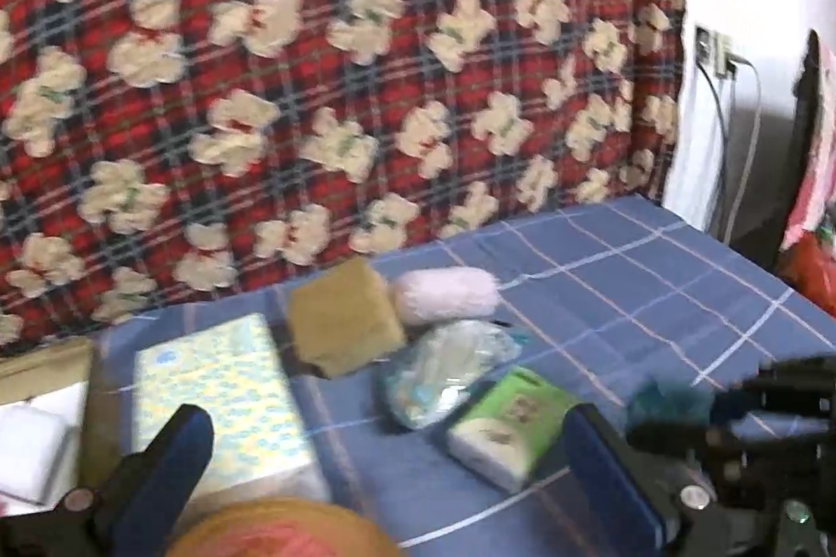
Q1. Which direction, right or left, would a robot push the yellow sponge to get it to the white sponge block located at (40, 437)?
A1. left

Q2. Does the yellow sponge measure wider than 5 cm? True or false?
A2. True.

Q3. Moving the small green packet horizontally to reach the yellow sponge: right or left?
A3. left

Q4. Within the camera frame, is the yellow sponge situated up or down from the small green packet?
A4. up

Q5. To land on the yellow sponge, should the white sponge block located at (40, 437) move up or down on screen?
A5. up

